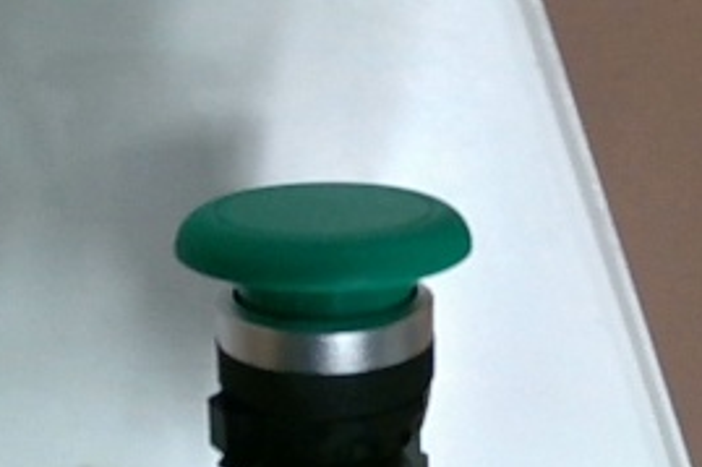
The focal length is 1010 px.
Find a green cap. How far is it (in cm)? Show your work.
Location: (314, 256)
Edge pixels: (178, 256), (463, 256)
Size in pixels = 463 − 178 = 285 px
Physical size ≈ 3.7 cm
Distance from the camera = focal length × physical size ÷ size in pixels = 1010 × 3.7 ÷ 285 = 13.1 cm
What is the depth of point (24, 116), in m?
0.232
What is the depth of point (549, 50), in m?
0.282
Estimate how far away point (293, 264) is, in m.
0.123
